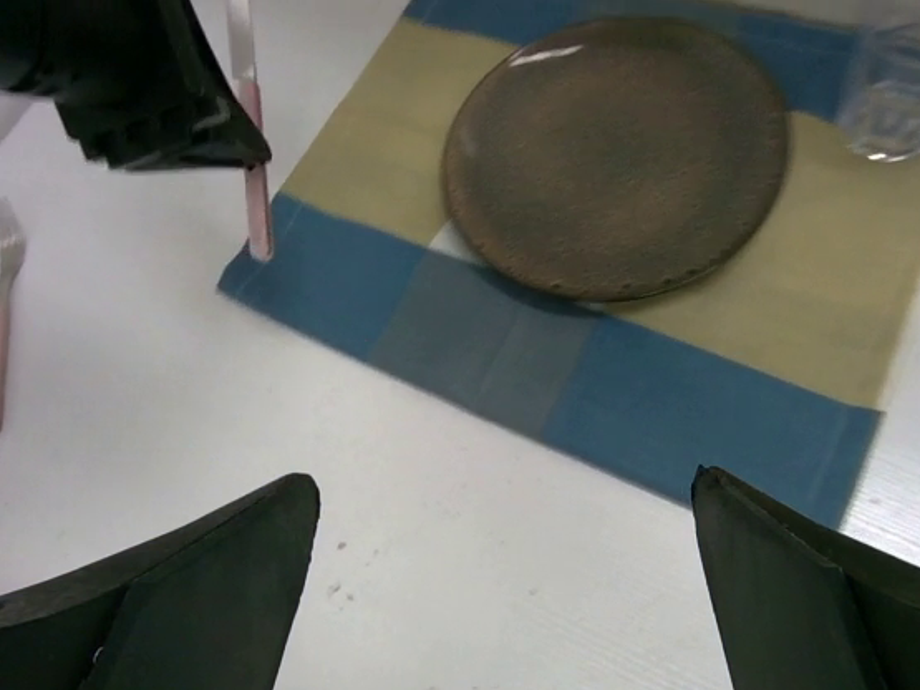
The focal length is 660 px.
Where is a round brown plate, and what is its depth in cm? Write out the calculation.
Pixel: (614, 161)
Edges: (443, 160), (786, 160)
Span in the image = 786 − 443 = 343 px
Physical span ≈ 23.9 cm
Depth = focal length × physical span / span in the image = 660 × 23.9 / 343 = 46.0 cm
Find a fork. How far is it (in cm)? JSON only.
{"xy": [10, 238], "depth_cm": 57.3}
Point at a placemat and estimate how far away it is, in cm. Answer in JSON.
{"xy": [750, 370], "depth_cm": 40.5}
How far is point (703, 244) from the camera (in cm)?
42.5
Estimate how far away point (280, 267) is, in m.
0.500
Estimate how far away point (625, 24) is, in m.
0.493
